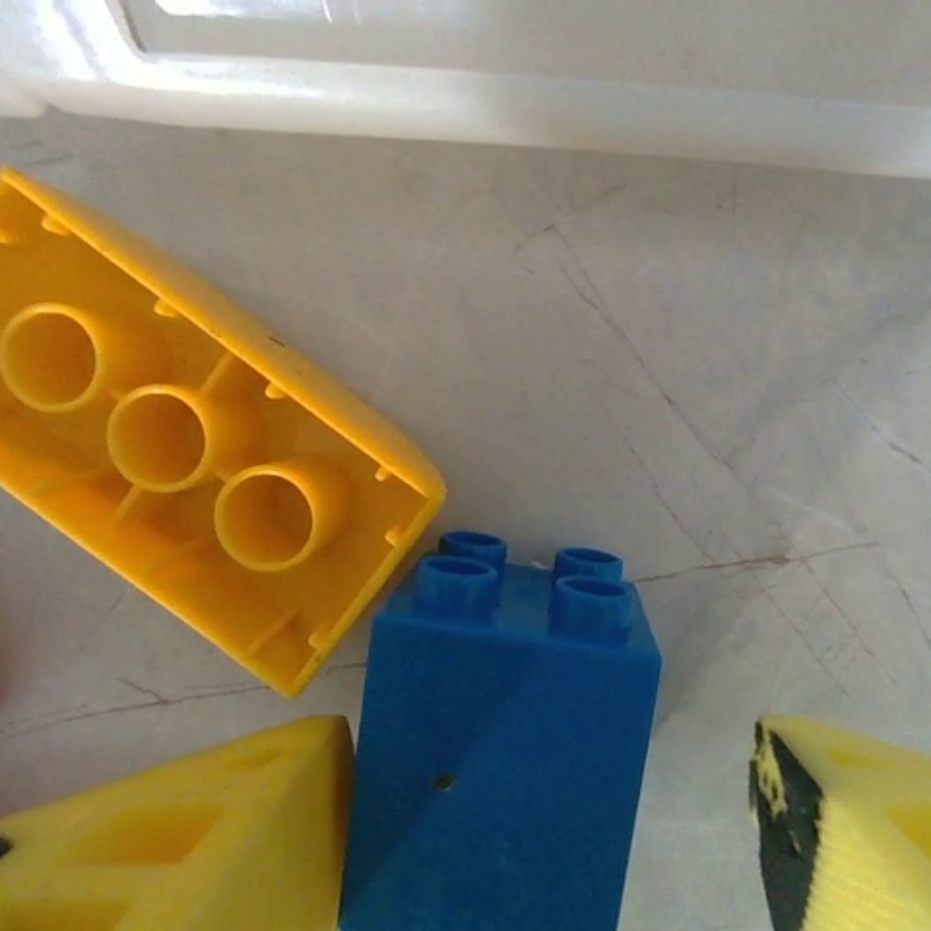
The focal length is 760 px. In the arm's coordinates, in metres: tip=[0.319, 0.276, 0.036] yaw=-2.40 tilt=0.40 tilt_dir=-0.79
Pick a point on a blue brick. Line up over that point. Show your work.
Blue brick: at (501, 778)
Going straight down, the gripper lands at: (552, 755)
Gap right in the picture: about -0.005 m
Gap up in the picture: about 0.002 m
Picture right, in the arm's axes = (cos(yaw), sin(yaw)) = (cos(-2.40), sin(-2.40)) = (-0.737, -0.675)
Picture up, in the arm's axes = (-sin(yaw), cos(yaw)) = (0.675, -0.737)
Move = gap right * picture right + gap up * picture up = -0.005 * (-0.737, -0.675) + 0.002 * (0.675, -0.737) = (0.005, 0.002) m
Target = tip + move = (0.319, 0.276) + (0.005, 0.002) = (0.324, 0.278) m
Length of the move = sqrt(0.005^2 + 0.002^2) = 0.005 m
Lined up before the move (within 0.02 m)? 0.005 < 0.02, so yes
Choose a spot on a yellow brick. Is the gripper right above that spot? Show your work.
Yellow brick: at (161, 416)
Going straight down, the gripper lands at: (552, 755)
Gap right in the picture: about -0.047 m
Gap up in the picture: about 0.042 m
Picture right, in the arm's axes = (cos(yaw), sin(yaw)) = (cos(-2.40), sin(-2.40)) = (-0.737, -0.675)
Picture up, in the arm's axes = (-sin(yaw), cos(yaw)) = (0.675, -0.737)
Move = gap right * picture right + gap up * picture up = -0.047 * (-0.737, -0.675) + 0.042 * (0.675, -0.737) = (0.063, 0.001) m
Target = tip + move = (0.319, 0.276) + (0.063, 0.001) = (0.382, 0.277) m
Length of the move = sqrt(0.063^2 + 0.001^2) = 0.063 m
Lined up (within 0.02 m)? 0.063 >= 0.02, so no
